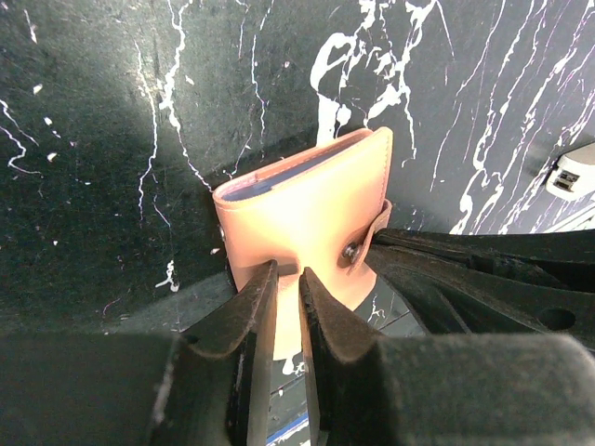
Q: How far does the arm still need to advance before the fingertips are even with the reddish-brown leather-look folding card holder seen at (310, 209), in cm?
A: ~1.0 cm
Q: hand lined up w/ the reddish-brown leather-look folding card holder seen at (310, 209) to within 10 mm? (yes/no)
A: no
